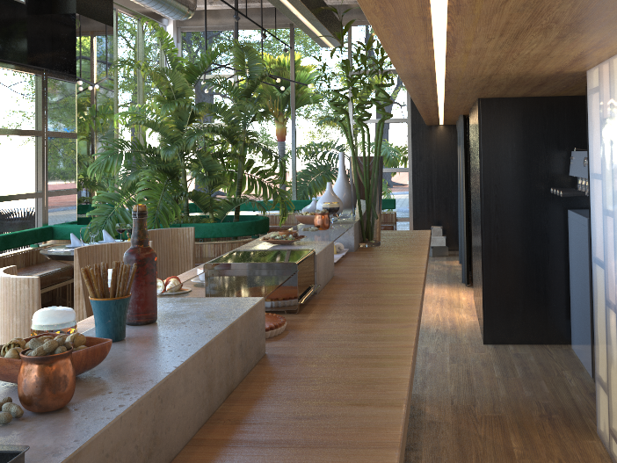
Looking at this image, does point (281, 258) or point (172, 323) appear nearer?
point (172, 323)

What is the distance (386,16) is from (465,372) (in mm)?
3795

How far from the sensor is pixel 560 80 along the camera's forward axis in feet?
15.7

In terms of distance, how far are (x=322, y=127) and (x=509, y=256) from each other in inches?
274

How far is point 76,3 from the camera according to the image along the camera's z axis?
900 cm

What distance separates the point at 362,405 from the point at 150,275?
0.57 metres

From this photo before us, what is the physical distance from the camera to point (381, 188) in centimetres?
447

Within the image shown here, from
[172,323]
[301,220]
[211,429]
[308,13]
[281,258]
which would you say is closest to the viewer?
[211,429]

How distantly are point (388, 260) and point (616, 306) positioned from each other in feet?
3.70

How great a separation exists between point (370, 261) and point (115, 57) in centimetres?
817

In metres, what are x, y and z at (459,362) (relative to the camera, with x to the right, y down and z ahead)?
(1.14, 0.98, 5.98)

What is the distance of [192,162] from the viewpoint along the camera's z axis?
31.2 ft

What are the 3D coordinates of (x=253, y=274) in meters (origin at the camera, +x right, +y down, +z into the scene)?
(-0.17, 0.14, 2.58)

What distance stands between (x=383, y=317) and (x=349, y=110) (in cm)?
1041

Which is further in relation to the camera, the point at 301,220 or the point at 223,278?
the point at 301,220

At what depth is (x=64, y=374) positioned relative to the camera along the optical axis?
1253 millimetres

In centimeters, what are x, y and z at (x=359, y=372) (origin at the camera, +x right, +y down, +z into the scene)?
(13, 34, 196)

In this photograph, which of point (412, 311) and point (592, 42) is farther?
point (592, 42)

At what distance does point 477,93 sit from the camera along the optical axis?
5789 millimetres

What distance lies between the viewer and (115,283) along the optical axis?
5.75 feet

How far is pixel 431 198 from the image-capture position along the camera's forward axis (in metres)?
12.5

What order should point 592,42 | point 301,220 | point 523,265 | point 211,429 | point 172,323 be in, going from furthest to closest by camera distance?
point 523,265 > point 301,220 > point 592,42 > point 172,323 > point 211,429

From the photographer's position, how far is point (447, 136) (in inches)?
486
